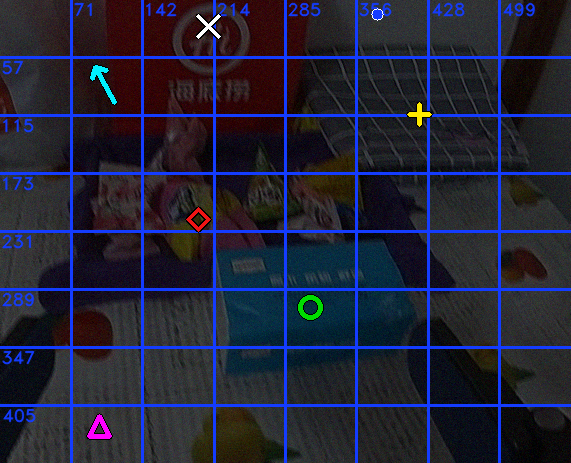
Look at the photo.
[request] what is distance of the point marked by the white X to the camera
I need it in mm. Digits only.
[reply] 450
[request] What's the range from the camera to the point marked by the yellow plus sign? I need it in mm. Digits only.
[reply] 620
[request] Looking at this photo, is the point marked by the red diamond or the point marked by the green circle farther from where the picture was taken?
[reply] point marked by the red diamond
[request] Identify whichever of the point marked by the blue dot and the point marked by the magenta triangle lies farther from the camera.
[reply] point marked by the blue dot
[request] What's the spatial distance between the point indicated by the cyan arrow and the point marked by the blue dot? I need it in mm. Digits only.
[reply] 415
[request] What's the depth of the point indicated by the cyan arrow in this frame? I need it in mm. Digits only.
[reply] 545
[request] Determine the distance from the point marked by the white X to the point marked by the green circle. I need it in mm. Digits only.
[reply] 311
